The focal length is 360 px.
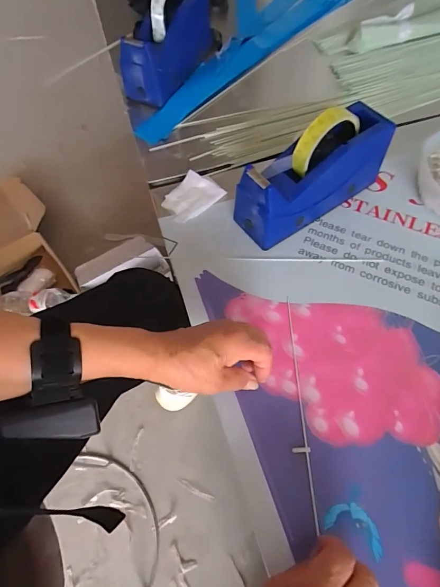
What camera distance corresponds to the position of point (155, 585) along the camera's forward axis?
66.1cm

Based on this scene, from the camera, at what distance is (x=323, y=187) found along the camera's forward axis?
432 mm

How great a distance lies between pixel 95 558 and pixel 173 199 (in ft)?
2.253

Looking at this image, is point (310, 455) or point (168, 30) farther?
point (168, 30)

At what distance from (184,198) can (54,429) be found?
0.337 meters

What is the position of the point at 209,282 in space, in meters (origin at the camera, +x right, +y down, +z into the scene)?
(-0.014, -0.014, 0.448)

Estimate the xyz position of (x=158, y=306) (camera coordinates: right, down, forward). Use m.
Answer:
(-0.078, 0.017, 0.458)

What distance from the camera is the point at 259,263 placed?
1.502 feet

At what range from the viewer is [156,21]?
0.556 m

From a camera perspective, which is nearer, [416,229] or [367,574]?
[367,574]

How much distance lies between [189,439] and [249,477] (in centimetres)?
14.9

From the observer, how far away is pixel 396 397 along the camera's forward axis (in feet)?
1.224

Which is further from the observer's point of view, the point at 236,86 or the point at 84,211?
the point at 84,211

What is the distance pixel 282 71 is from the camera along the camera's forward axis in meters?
0.631

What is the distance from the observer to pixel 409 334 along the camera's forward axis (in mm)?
401

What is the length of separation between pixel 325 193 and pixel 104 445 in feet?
2.204

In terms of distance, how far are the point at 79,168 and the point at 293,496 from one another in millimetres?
1165

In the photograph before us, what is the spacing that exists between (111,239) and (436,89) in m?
0.806

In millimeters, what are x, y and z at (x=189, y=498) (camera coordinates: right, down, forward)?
(-62, 417, 723)

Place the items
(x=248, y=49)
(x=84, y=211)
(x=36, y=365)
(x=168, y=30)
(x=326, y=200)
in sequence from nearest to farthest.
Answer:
(x=36, y=365), (x=326, y=200), (x=168, y=30), (x=248, y=49), (x=84, y=211)

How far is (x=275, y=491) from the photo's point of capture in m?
0.339

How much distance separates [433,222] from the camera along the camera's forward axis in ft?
1.550

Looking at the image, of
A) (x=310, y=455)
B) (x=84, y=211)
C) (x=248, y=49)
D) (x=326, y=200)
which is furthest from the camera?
(x=84, y=211)
